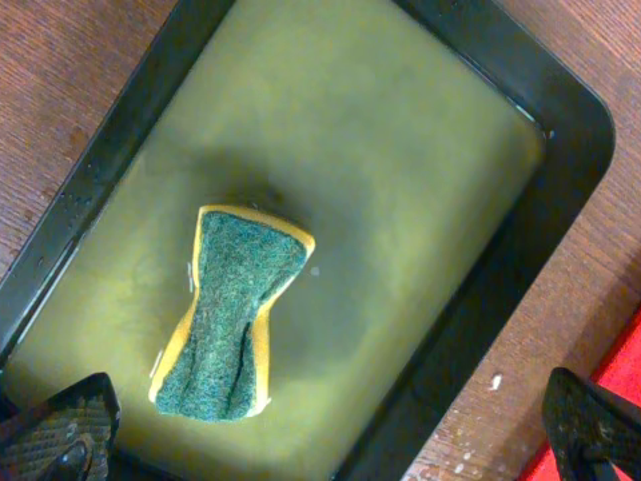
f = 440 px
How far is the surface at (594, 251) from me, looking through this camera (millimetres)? Around 254 mm.
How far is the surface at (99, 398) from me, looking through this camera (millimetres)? Around 89 mm.
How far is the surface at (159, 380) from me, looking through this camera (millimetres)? Around 191 mm.
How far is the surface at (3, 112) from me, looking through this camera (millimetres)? Around 187 mm.
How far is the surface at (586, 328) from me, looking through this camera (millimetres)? Around 261 mm.
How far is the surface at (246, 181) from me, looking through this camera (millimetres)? Around 206 mm.
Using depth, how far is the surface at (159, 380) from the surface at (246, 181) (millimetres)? Around 97 mm.
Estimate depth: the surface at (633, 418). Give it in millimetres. Around 69 mm.
